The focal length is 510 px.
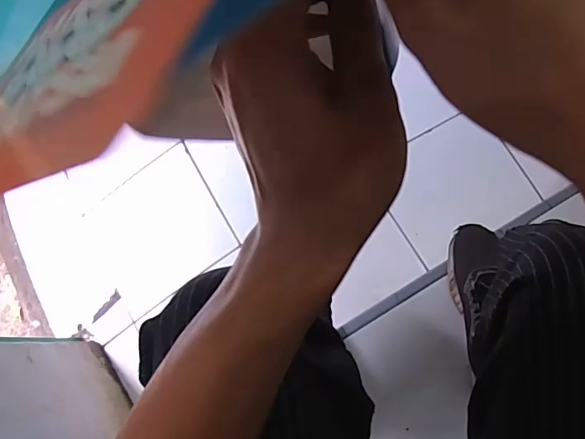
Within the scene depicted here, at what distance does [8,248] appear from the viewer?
1253mm

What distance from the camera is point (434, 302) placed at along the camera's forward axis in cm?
77.5

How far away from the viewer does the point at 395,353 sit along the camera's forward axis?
2.466 feet

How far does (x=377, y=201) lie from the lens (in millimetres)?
207

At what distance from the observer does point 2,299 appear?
2.20 meters

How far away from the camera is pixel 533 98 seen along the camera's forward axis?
0.406 ft

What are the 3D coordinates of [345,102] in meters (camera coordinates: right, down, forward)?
(0.018, -0.044, 0.187)

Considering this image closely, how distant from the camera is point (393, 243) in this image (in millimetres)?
1016

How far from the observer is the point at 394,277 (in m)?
0.91

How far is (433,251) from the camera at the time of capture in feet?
3.38

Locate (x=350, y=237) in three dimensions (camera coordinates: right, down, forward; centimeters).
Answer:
(2.4, 0.8, 21.3)
